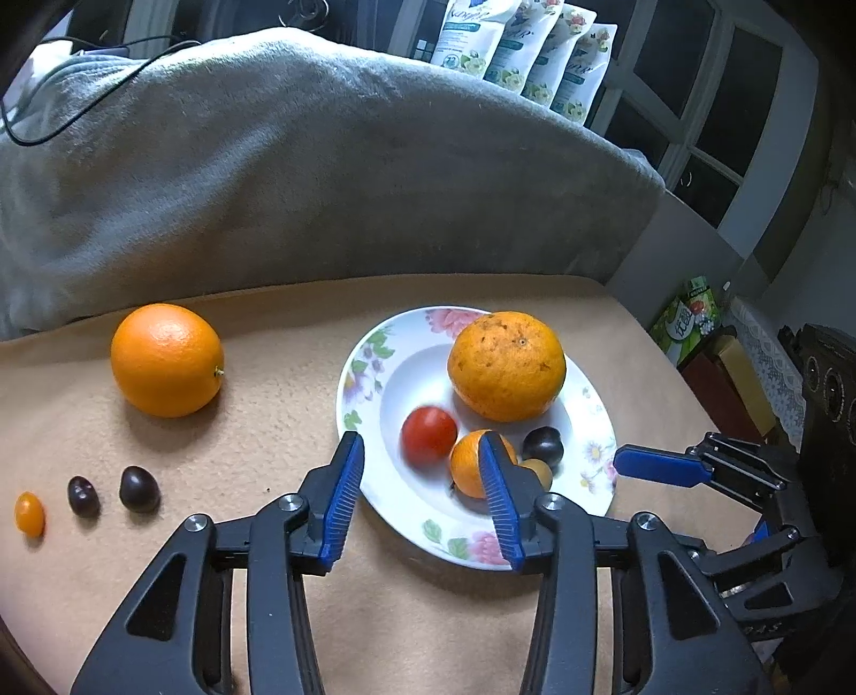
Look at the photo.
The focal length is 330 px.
Give me the width of the red tomato, please. I need it in centimetres. A rough figure will do. Spell it out.

three centimetres

Camera-to-grey blanket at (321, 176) range in centimetres? A rough figure will do. Spell it out.

seventeen centimetres

Tell me the distance from the viewpoint to the tan cloth. I need it in centimetres. A rough figure will do. Spell it out.

fifteen centimetres

Find the real distance, not the image one, between the flowered plate at (395, 369) and the red tomato at (428, 434). I need it in centimetres. A rough figure will do. Spell it out.

five centimetres

How much distance separates the camera from the flowered plate in centimetres? A rough figure will do. Spell it out.

twenty-one centimetres

